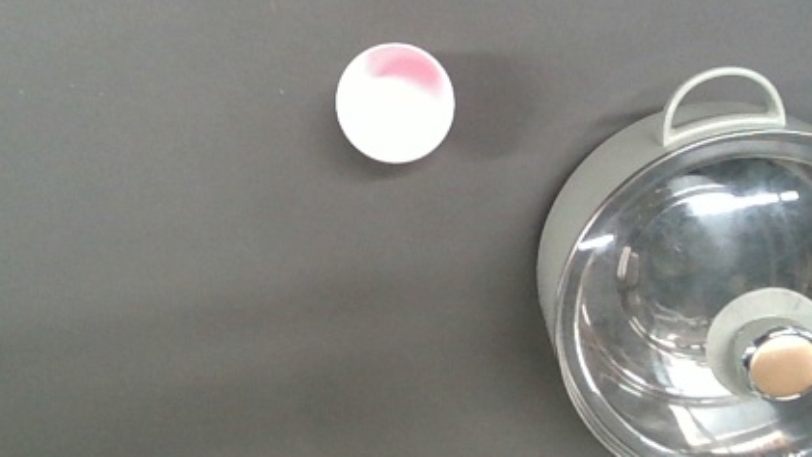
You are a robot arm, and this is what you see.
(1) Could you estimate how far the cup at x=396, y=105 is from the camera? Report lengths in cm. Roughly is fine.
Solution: 54 cm
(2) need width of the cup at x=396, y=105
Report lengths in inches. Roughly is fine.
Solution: 3 in
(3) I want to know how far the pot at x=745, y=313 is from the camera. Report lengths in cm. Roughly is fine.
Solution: 43 cm
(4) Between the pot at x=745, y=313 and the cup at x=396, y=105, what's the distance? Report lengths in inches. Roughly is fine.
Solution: 11 in
